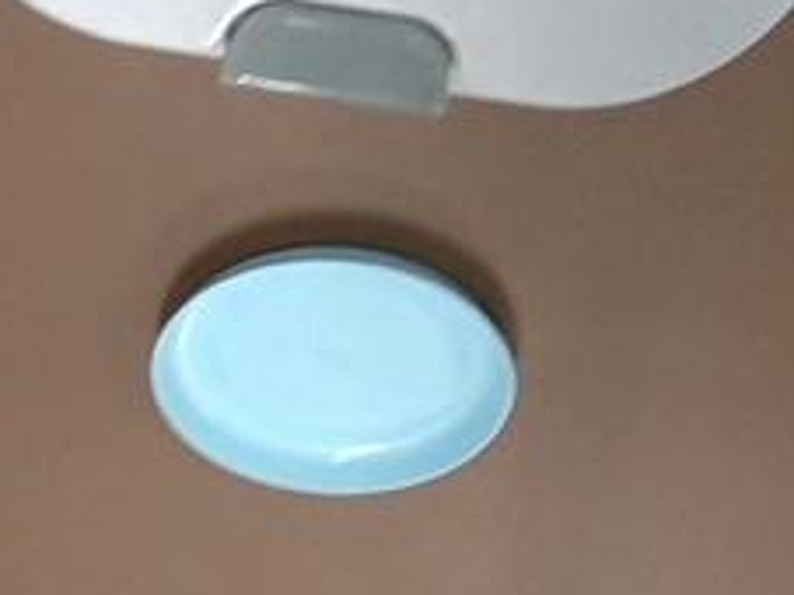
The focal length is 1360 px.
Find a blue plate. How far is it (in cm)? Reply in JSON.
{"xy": [316, 369], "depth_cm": 72.6}
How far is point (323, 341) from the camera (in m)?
0.708
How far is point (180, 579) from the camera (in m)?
0.905
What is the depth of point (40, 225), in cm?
66.6
